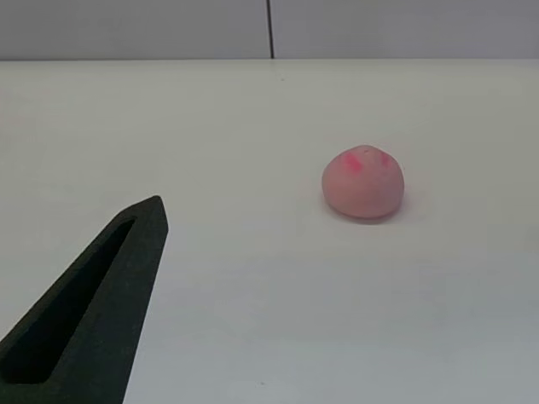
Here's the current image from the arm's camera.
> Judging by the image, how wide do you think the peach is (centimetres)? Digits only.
6.3
